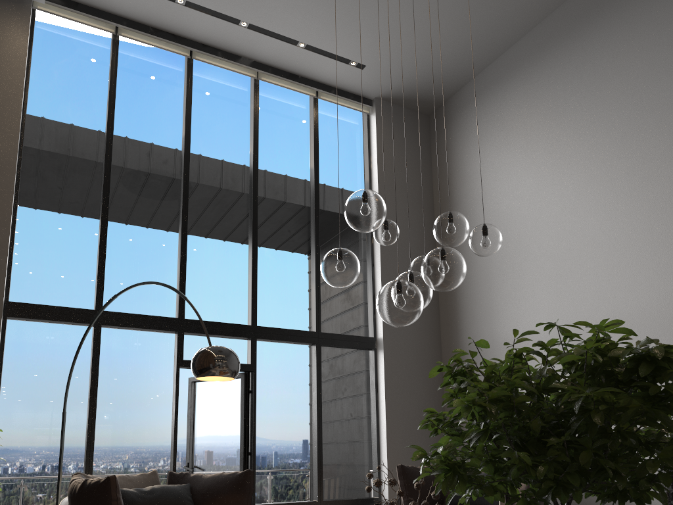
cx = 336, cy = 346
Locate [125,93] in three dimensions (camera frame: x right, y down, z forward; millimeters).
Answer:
(-2441, -2923, 6646)

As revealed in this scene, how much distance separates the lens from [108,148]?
6332 millimetres

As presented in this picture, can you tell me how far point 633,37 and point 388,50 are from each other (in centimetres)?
282

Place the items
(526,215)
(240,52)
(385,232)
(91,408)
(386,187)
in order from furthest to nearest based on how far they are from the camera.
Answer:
1. (386,187)
2. (240,52)
3. (526,215)
4. (91,408)
5. (385,232)

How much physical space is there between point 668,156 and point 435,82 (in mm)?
3582

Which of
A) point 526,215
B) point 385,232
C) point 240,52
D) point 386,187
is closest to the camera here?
point 385,232

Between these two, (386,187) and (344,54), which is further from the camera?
(386,187)

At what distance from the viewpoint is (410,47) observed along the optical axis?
7152 mm

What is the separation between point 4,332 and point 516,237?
5618 mm

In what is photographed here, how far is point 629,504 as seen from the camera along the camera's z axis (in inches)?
210

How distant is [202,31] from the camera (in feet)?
22.4

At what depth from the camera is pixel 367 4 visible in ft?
21.2

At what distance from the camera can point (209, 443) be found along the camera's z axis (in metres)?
6.83

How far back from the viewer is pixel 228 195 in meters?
7.05

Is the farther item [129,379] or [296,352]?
[296,352]

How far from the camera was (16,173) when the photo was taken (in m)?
5.77

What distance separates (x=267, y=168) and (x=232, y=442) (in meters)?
3.48

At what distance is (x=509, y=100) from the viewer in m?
7.12

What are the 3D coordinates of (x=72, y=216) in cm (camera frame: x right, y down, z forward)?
(-281, -138, 613)

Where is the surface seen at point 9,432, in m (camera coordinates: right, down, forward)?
(-3.13, 0.83, 5.50)

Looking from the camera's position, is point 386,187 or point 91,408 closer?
point 91,408

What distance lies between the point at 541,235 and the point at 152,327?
4.45 meters

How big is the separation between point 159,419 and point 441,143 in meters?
5.46
